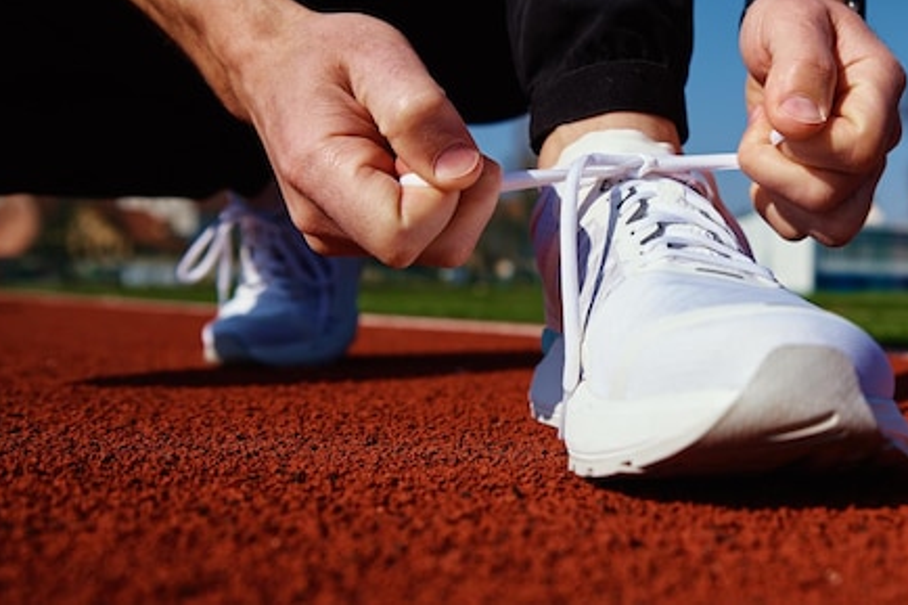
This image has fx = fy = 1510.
### Does the light blue sneaker at pixel x=273, y=292 or the shoe sole at pixel x=743, y=423 sit farther from the camera?
A: the light blue sneaker
B: the shoe sole
A

### Is the camera closer to pixel x=793, y=40 than to pixel x=32, y=118?
A: No
B: Yes
B

### In the actual world, the white running shoe at pixel x=689, y=333 is how far from the light blue sneaker at pixel x=273, y=292?
A: 89.1 cm
B: 61.4 cm
B

### how far is it the shoe sole at pixel x=743, y=423 to pixel x=844, y=103
A: 6.7 cm
B: 3.1 cm
C: 1.5 cm
D: 14.2 cm
D

### Depth estimate for the white running shoe at pixel x=689, y=333, please.
A: 77.0 cm
B: 53.5 cm
C: 37.2 cm
B

### How far is pixel x=32, y=118 to pixel x=327, y=59?
A: 95.4 cm
B: 47.9 cm
B

### How far back from the lens is pixel x=327, y=59?
A: 37.4 cm
B: 25.2 cm
C: 82.0 cm
D: 55.4 cm
D

### What's the z-distance of pixel x=844, y=103 from the camera?
A: 243.8 cm
B: 118.8 cm
C: 500.5 cm
D: 57.9 cm
D

